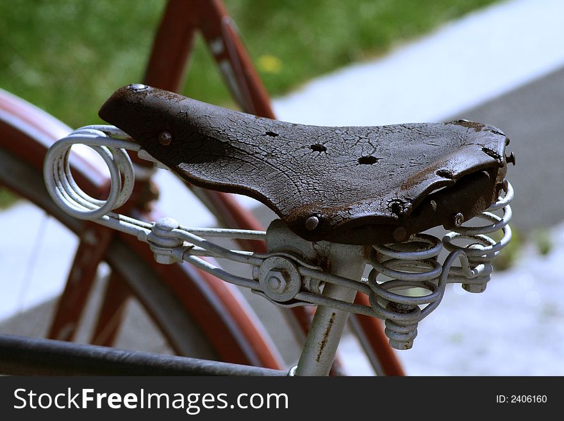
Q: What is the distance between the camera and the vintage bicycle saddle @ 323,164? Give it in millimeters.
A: 854 millimeters.
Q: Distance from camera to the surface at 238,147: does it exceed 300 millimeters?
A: Yes.
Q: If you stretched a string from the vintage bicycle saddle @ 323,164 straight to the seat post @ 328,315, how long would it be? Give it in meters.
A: 0.10 meters.
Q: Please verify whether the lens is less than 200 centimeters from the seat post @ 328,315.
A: Yes.
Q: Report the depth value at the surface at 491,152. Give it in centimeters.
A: 84 centimeters.
